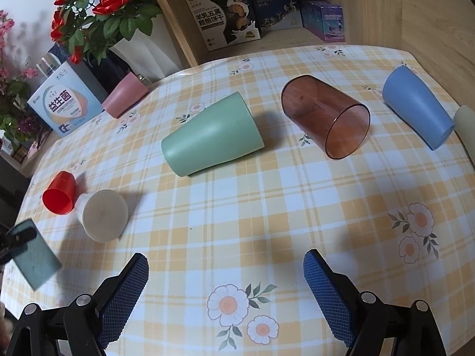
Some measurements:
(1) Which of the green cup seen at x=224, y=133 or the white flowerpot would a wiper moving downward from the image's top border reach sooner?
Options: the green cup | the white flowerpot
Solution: the white flowerpot
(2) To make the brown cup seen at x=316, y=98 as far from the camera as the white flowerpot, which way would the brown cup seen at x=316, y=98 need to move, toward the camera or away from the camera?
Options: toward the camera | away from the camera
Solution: away from the camera
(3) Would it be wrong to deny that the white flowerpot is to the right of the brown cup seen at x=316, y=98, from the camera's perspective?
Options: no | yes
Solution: no
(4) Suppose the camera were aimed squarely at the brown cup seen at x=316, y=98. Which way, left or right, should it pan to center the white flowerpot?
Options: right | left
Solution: left
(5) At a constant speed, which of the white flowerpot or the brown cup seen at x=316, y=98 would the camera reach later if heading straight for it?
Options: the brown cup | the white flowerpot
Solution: the white flowerpot
